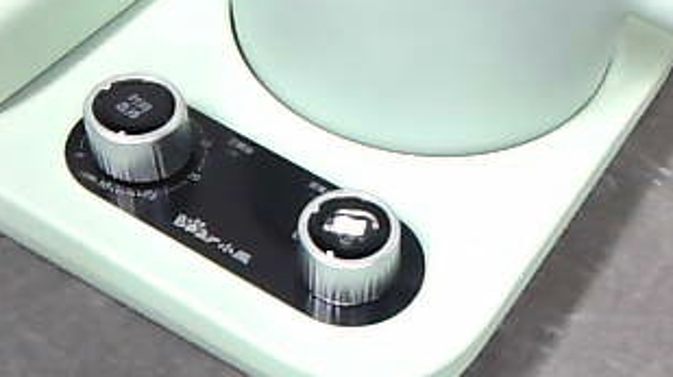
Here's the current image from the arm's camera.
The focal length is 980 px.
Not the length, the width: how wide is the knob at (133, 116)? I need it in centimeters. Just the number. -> 3.3
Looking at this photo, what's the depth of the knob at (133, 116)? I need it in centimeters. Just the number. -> 32.7
